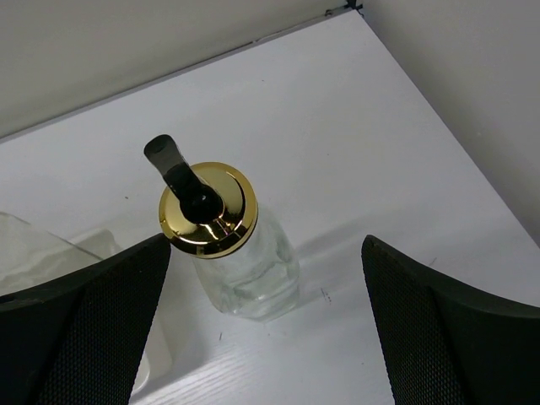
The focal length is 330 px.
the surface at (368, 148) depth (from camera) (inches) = 16
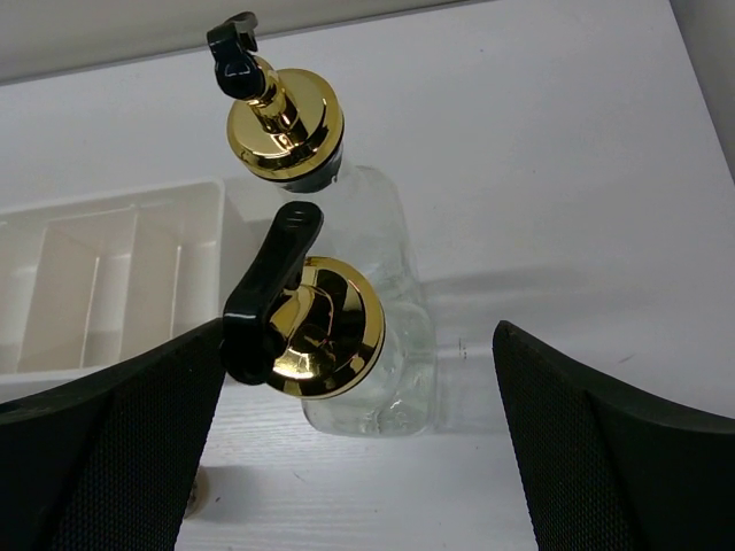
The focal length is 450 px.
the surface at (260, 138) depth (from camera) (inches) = 5
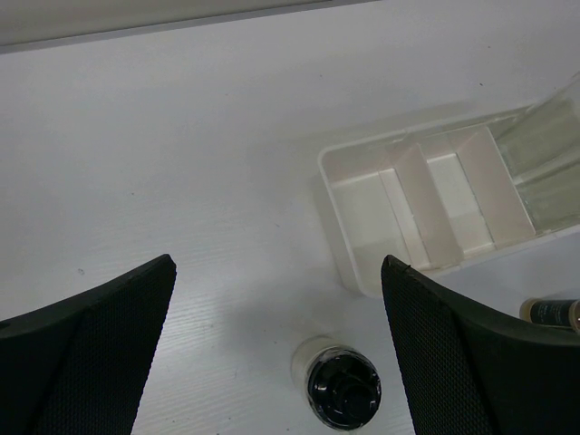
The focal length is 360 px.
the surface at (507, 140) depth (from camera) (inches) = 17
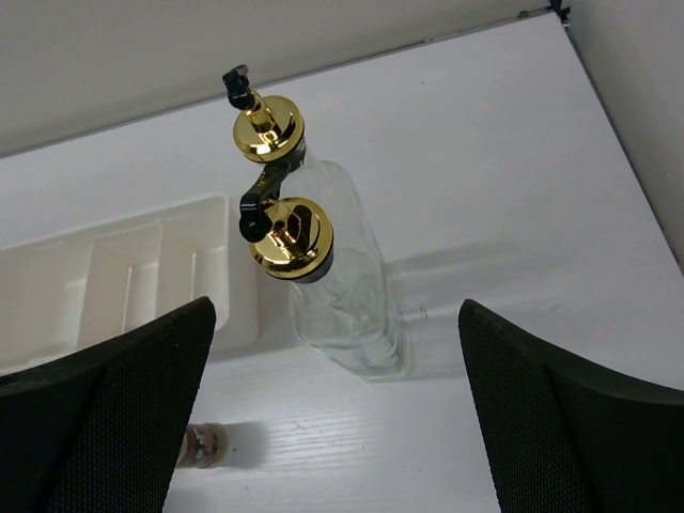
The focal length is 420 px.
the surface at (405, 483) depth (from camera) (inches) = 14
